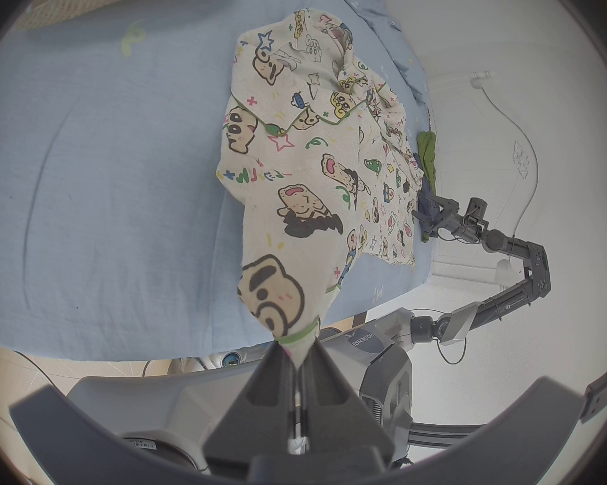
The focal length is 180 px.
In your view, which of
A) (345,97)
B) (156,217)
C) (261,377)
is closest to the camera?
(261,377)

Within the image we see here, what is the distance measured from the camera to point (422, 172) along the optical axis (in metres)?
0.536

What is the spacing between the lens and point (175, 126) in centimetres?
10.3

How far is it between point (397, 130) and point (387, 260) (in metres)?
0.290

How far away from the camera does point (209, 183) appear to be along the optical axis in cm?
12.9

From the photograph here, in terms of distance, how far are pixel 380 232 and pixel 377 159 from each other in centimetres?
13.7

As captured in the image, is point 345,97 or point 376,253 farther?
point 376,253

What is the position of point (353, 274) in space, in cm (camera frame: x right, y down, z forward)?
(8.1, 5.2, 28.6)

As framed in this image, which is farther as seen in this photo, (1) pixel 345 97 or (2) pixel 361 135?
(2) pixel 361 135

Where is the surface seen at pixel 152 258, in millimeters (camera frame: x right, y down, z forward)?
(-107, 11, 102)

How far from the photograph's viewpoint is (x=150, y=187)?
3.84 inches

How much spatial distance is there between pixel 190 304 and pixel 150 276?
0.038 meters

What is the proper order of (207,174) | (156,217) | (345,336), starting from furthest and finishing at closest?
(345,336)
(207,174)
(156,217)

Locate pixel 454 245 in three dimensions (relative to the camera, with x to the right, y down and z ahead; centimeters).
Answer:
(83.4, 1.4, 82.1)

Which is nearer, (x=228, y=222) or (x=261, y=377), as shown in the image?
(x=261, y=377)

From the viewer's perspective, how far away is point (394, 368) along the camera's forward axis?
23.0 centimetres

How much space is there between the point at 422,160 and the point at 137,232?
85.4 cm

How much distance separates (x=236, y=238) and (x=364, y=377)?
243 mm

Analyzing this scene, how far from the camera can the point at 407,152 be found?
436 millimetres

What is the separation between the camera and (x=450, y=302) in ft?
2.624

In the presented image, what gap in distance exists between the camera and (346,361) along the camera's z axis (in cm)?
22.7

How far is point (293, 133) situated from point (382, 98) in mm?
291

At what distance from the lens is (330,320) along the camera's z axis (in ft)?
0.840
